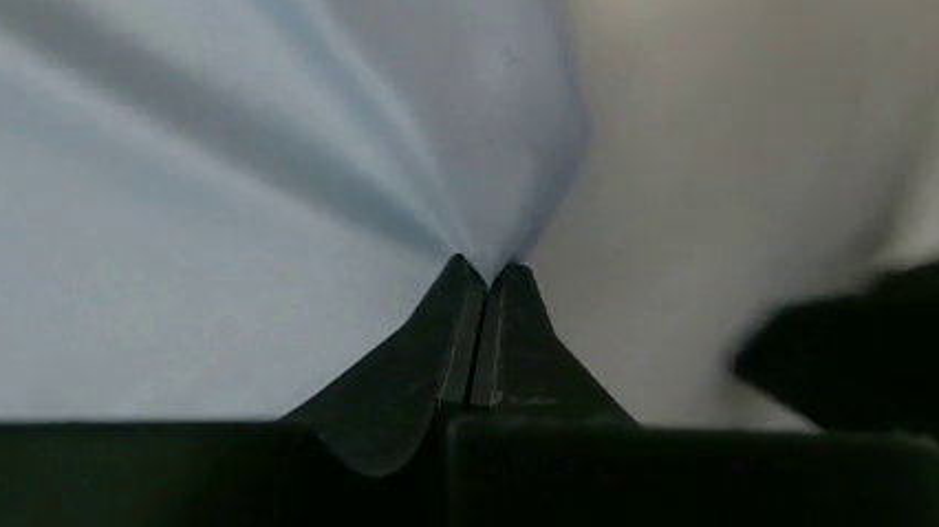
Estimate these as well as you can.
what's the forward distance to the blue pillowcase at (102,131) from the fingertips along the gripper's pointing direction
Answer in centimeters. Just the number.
8.9

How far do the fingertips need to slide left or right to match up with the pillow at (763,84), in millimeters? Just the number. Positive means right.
83

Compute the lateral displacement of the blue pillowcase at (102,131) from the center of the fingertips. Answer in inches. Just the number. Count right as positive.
-4.6

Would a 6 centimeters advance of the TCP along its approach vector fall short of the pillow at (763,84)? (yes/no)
yes

